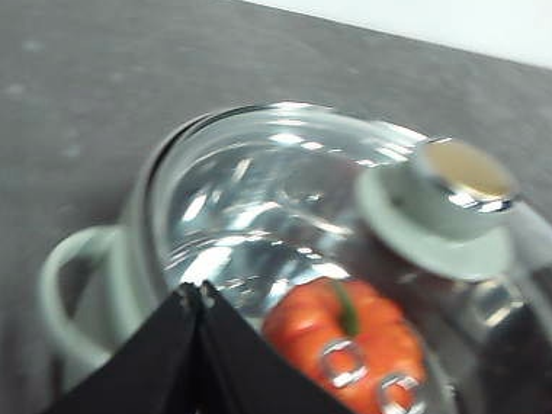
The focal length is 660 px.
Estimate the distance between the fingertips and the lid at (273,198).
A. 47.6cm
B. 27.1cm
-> B
